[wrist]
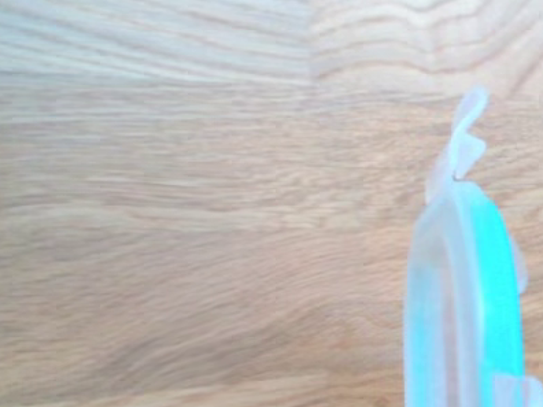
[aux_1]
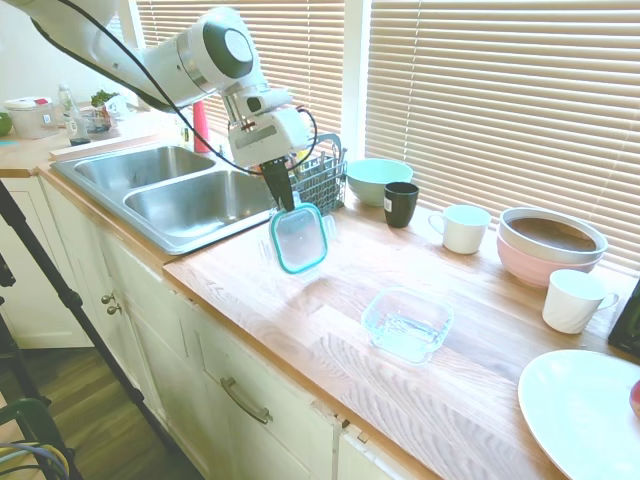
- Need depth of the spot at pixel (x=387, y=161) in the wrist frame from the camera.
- 30.0 cm, roughly.
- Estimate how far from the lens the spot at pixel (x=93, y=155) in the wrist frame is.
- Maybe 26.5 cm.
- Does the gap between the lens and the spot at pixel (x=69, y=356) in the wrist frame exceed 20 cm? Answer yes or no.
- Yes
